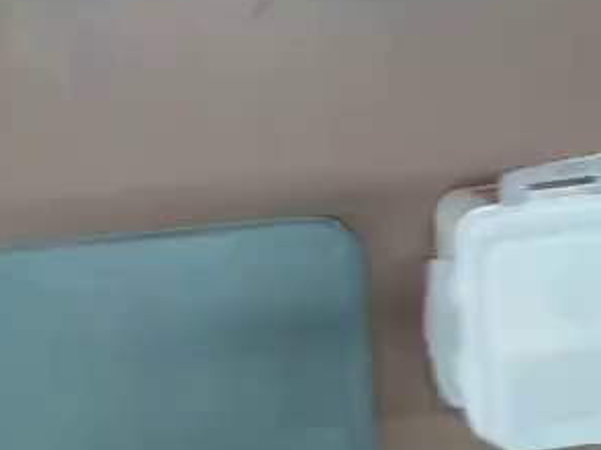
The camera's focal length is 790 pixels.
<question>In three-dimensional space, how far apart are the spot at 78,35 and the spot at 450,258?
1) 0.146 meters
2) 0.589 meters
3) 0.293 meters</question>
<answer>3)</answer>
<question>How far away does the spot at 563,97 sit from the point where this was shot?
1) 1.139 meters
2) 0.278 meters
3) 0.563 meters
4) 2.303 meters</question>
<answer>3)</answer>
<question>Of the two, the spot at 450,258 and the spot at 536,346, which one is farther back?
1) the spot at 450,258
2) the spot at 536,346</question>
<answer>2)</answer>
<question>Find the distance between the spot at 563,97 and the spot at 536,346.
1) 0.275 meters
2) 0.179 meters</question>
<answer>2)</answer>
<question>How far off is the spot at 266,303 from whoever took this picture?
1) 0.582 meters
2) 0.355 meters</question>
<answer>1)</answer>
